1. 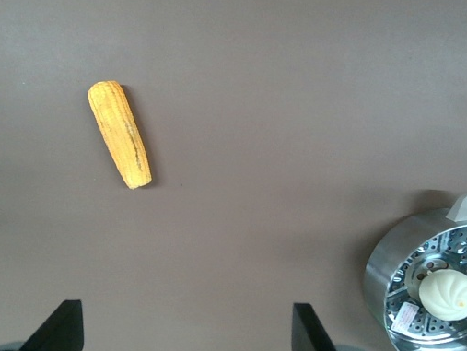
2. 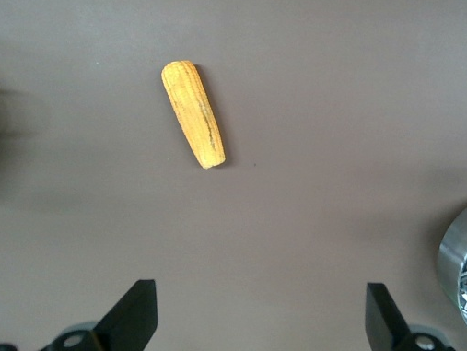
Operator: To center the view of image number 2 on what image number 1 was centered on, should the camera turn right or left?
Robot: right
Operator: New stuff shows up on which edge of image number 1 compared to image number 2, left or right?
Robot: right
